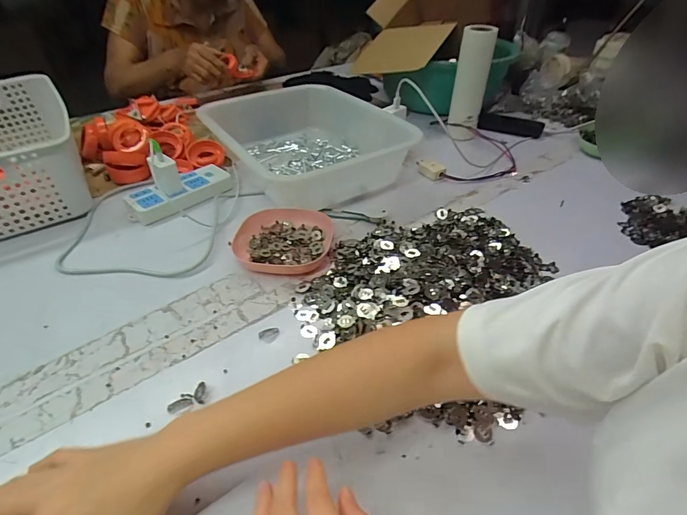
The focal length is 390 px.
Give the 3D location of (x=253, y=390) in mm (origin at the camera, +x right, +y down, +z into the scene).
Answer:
(-70, 103, 302)

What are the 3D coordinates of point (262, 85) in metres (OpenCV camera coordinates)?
(-0.249, -0.533, 1.207)

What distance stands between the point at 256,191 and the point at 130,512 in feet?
1.724

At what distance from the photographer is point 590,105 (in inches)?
37.62

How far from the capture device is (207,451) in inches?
11.14

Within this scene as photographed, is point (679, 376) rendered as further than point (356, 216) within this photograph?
No

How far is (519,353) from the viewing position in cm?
24.2

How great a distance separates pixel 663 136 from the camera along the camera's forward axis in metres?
1.143

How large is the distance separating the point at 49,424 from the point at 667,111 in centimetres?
150.8

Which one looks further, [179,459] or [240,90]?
[240,90]

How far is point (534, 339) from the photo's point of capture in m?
0.236

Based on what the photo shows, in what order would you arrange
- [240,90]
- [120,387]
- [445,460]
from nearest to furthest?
[445,460]
[120,387]
[240,90]

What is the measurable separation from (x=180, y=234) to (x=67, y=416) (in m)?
0.281

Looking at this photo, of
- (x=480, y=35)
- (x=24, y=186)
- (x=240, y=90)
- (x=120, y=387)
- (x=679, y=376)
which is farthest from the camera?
(x=240, y=90)

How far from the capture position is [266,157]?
2.627ft

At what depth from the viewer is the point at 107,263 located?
54.4 cm

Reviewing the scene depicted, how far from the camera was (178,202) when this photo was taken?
624 mm

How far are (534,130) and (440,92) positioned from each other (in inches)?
9.61

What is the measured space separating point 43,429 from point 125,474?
0.526 feet

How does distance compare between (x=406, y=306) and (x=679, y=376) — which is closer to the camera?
(x=679, y=376)

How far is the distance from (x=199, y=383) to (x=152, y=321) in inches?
4.65

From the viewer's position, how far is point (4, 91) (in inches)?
29.64

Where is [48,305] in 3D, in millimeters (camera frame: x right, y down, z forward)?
(-421, 69, 559)
